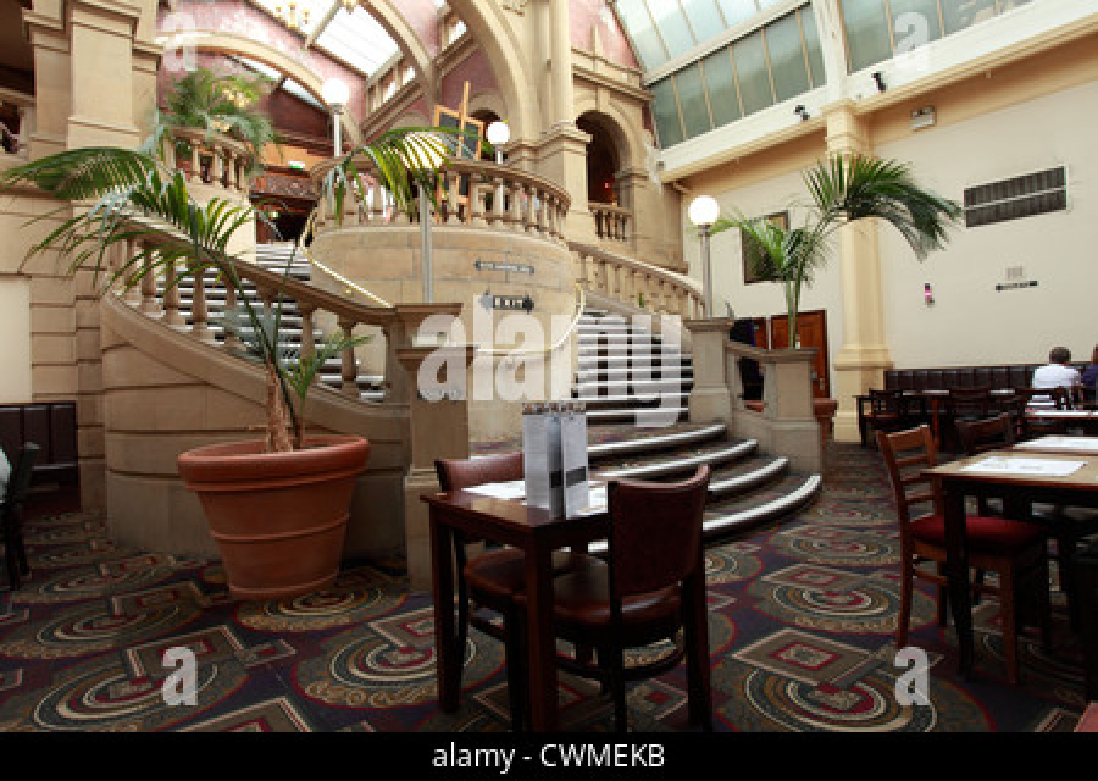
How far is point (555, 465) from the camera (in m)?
1.961
